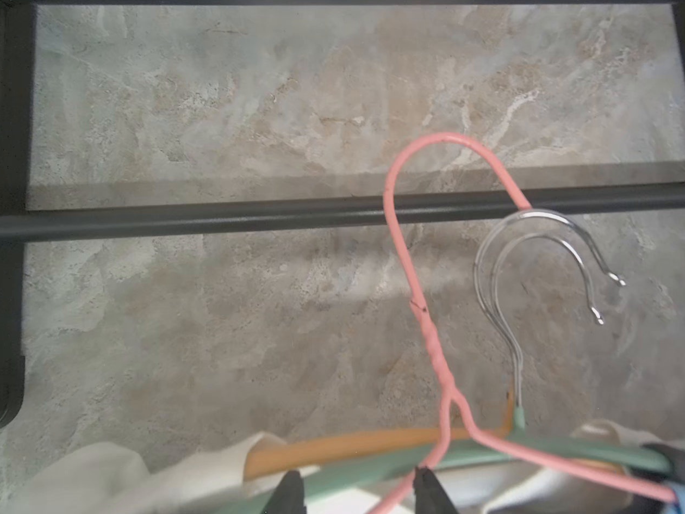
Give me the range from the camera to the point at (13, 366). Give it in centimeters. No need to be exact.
24 centimeters
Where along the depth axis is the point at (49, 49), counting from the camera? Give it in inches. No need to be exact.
11 inches
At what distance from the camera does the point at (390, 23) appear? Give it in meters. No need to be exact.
0.29 meters
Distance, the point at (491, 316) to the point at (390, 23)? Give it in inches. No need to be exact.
9 inches
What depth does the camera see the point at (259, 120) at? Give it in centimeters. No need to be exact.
28 centimeters
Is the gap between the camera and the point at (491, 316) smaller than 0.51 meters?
yep
